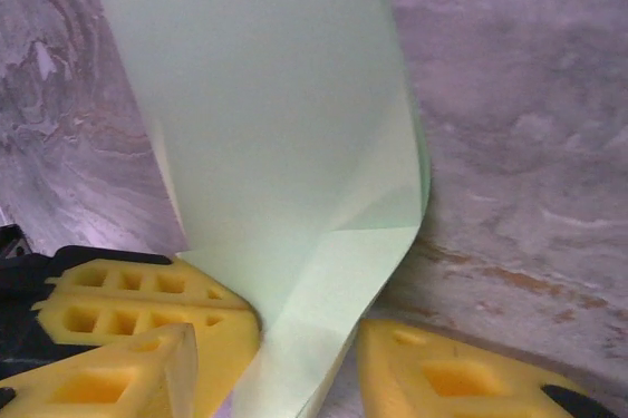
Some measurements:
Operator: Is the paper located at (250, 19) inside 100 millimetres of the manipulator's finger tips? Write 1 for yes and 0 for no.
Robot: 1
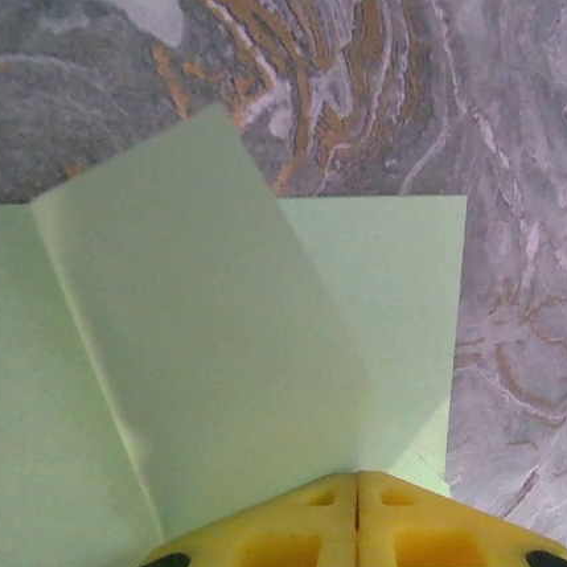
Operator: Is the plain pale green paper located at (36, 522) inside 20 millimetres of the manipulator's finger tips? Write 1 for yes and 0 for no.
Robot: 0
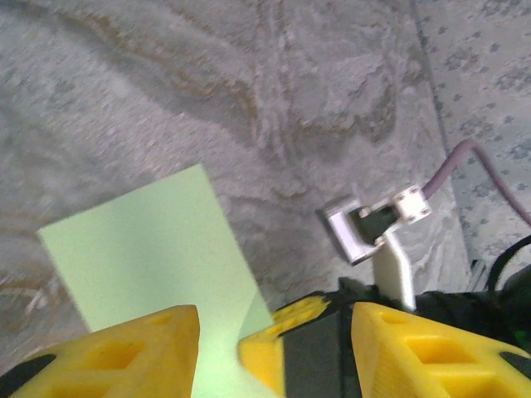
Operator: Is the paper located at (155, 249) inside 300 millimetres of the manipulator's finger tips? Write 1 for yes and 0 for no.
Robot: 1
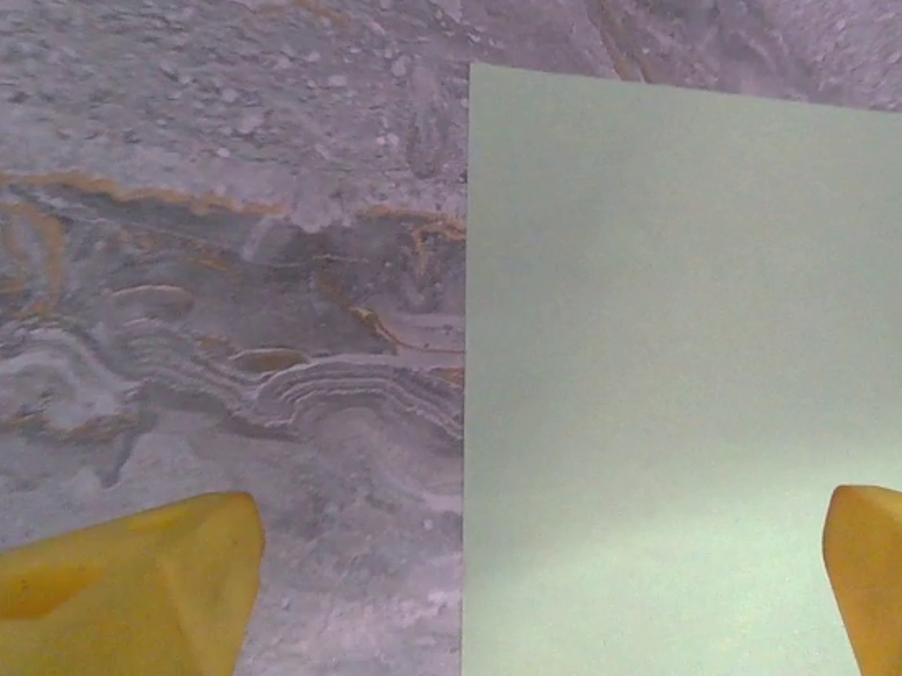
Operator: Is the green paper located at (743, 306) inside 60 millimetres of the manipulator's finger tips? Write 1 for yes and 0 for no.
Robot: 0
